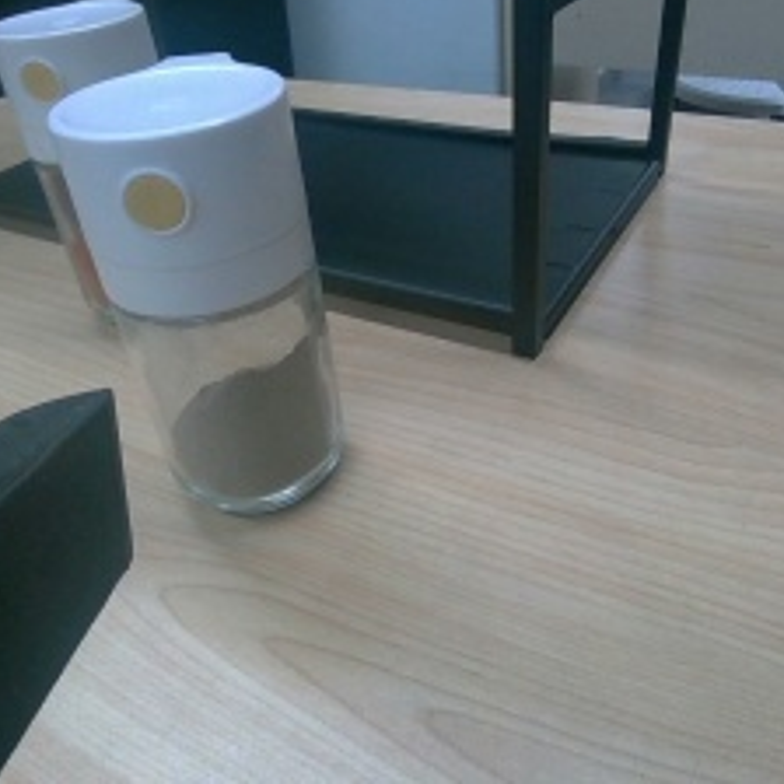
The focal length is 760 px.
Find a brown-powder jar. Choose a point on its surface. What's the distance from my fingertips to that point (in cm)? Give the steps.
Where the fingertips would meet: at (480, 409), depth ≈ 11.2 cm
Brown-powder jar: at (211, 288), depth ≈ 20.4 cm
Ahead = object depth − fingertip depth = 20.4 − 11.2 = 9.2 cm
Right of the fingertips ≈ -6.4 cm
Down from the fingertips ≈ -2.7 cm
Straight-line distance = √(ahead² + right² + down²) = √(9.2² + (-6.4)² + (-2.7)²) = 11.5 cm
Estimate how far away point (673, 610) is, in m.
0.22
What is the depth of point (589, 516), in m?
0.26
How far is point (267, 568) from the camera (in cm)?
25.3
